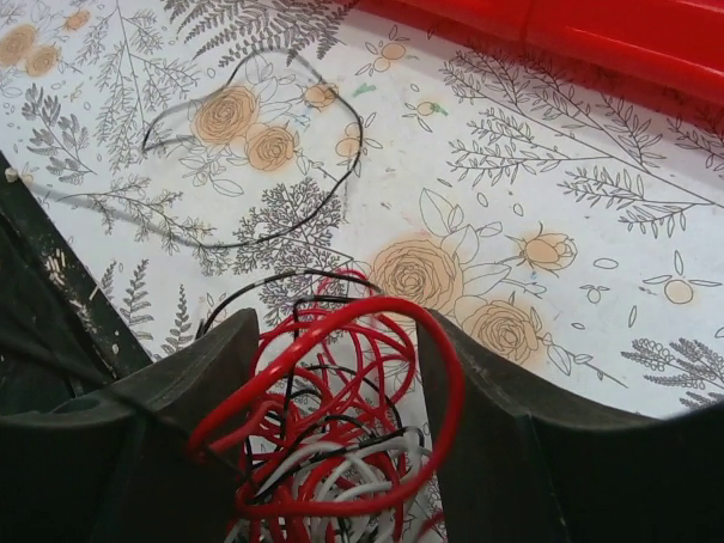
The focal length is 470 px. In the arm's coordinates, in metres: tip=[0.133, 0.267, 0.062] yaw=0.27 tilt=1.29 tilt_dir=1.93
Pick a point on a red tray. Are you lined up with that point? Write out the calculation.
Red tray: at (645, 23)
Where the gripper would land if lowered vertically: (372, 353)
Offset right in the image ≈ 0.113 m
Offset up in the image ≈ 0.105 m
Image right, in the arm's axes = (cos(yaw), sin(yaw)) = (cos(0.27), sin(0.27)) = (0.964, 0.267)
Image up, in the arm's axes = (-sin(yaw), cos(yaw)) = (-0.267, 0.964)
Move = offset right * image right + offset up * image up = 0.113 * (0.964, 0.267) + 0.105 * (-0.267, 0.964) = (0.081, 0.131) m
New position = tip + move = (0.133, 0.267) + (0.081, 0.131) = (0.214, 0.398) m
Length of the move = sqrt(0.081^2 + 0.131^2) = 0.154 m
Lined up (within 0.02 m)? 0.154 >= 0.02, so no
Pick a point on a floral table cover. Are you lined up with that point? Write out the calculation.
Floral table cover: at (541, 208)
Where the gripper would land if lowered vertically: (372, 353)
Offset right in the image ≈ 0.073 m
Offset up in the image ≈ 0.055 m
Image right, in the arm's axes = (cos(yaw), sin(yaw)) = (cos(0.27), sin(0.27)) = (0.964, 0.267)
Image up, in the arm's axes = (-sin(yaw), cos(yaw)) = (-0.267, 0.964)
Move = offset right * image right + offset up * image up = 0.073 * (0.964, 0.267) + 0.055 * (-0.267, 0.964) = (0.056, 0.073) m
New position = tip + move = (0.133, 0.267) + (0.056, 0.073) = (0.189, 0.340) m
Length of the move = sqrt(0.056^2 + 0.073^2) = 0.092 m
Lined up (within 0.02 m)? 0.092 >= 0.02, so no
